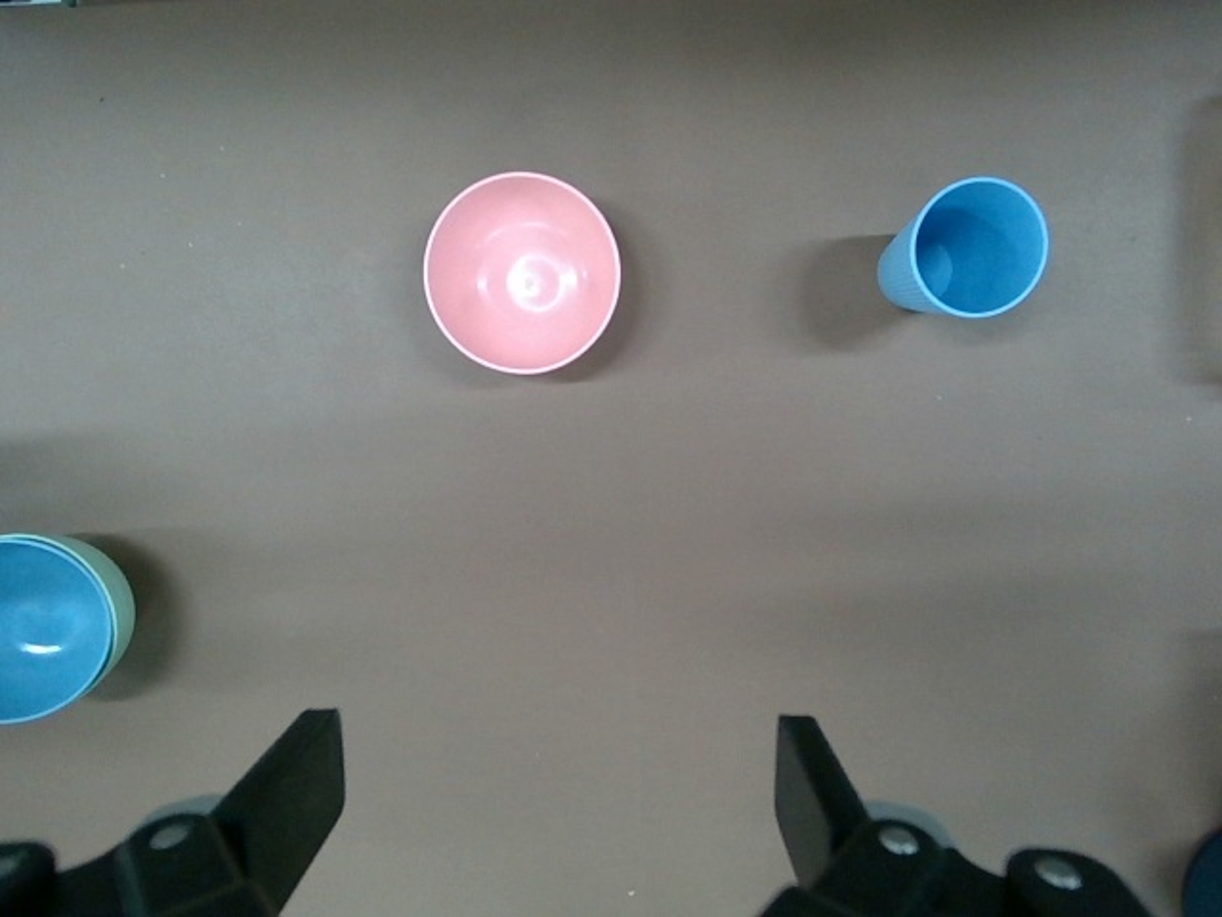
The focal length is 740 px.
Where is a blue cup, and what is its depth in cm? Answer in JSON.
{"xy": [969, 256], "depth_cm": 52.1}
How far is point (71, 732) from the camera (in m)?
0.617
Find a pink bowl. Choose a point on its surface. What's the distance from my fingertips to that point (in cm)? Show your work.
Where the fingertips would meet: pixel (567, 730), depth ~ 16.4 cm
Pink bowl: pixel (520, 256), depth ~ 54.3 cm
Ahead = object depth - fingertip depth = 54.3 - 16.4 = 37.9 cm
Right of the fingertips ~ -5.9 cm
Down from the fingertips ~ -21.0 cm
Total distance = sqrt(ahead**2 + right**2 + down**2) = sqrt(37.9**2 + (-5.9)**2 + (-21.0)**2) = 43.7 cm
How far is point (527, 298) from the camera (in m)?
0.548
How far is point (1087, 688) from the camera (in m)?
0.579
